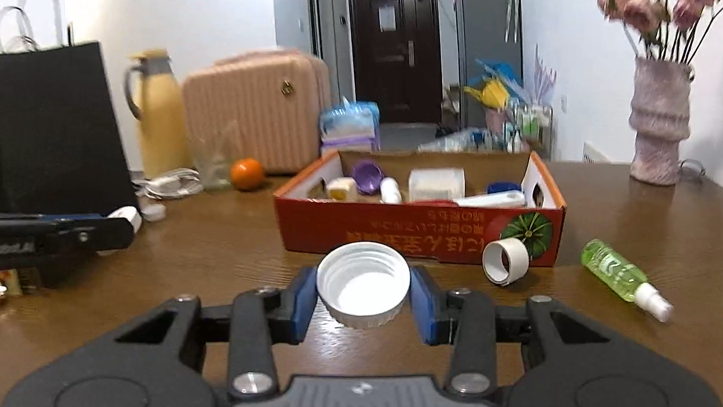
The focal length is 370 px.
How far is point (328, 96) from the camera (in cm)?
77.2
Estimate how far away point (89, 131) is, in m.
0.465
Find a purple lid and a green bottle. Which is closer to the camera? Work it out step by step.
Purple lid: pixel (366, 172), depth ≈ 61.7 cm
Green bottle: pixel (624, 278), depth ≈ 28.7 cm
Comparison: 28.7 < 61.7
Closer to the camera: green bottle
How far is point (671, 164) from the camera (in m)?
0.530
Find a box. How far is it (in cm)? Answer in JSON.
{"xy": [446, 233], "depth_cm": 38.2}
